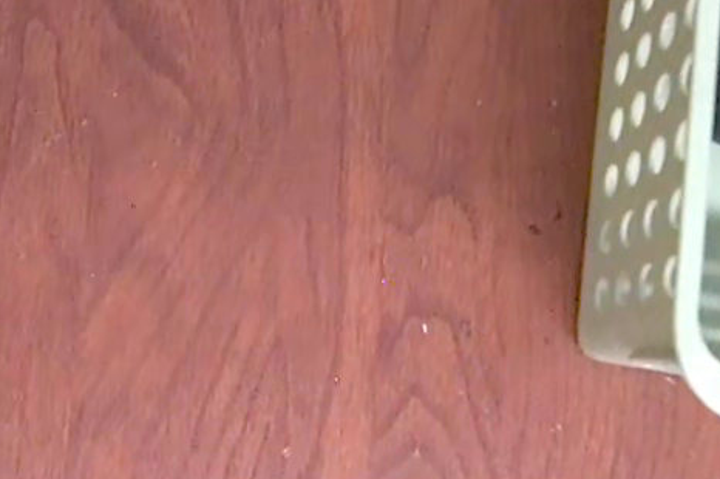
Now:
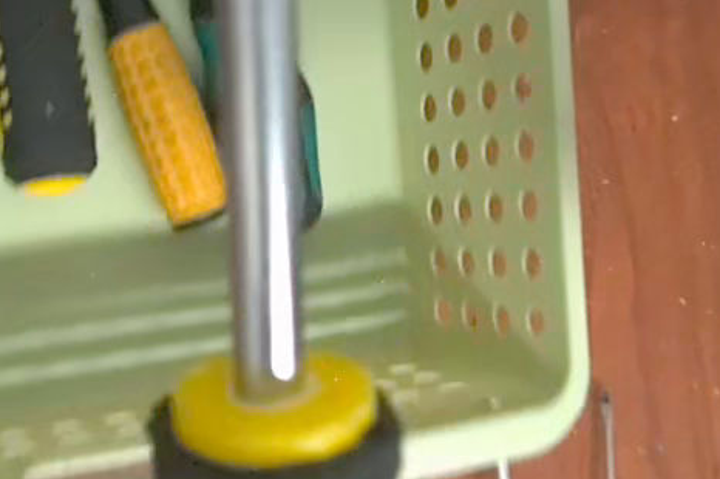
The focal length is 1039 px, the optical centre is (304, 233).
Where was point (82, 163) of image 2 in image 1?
out of view
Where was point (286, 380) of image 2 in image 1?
moved
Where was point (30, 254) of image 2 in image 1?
out of view
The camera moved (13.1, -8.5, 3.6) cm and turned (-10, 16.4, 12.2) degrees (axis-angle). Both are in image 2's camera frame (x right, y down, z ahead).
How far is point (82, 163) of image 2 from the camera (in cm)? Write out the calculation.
In image 1: out of view, so can't triangulate
Estimated depth ~ 28.4 cm
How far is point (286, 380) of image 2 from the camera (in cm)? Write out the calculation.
In image 1: it moved, so can't triangulate
Estimated depth ~ 7.6 cm
